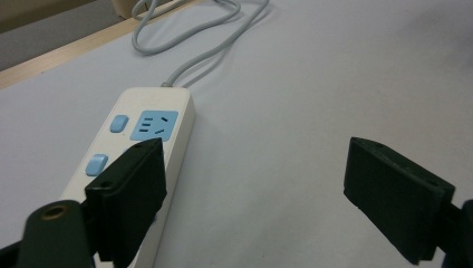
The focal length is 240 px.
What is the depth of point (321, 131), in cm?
23.0
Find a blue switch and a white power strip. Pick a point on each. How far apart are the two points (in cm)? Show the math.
Blue switch: at (97, 162), depth ≈ 18.5 cm
White power strip: at (152, 114), depth ≈ 21.4 cm
Offset across the image ≈ 5.1 cm
Depth offset = 21.4 - 18.5 = 2.9 cm
Straight-line distance = sqrt(offset across the image^2 + depth offset^2) = sqrt(5.1^2 + 2.9^2) = 5.9 cm
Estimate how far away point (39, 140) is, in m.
0.24
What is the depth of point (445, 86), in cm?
26.0
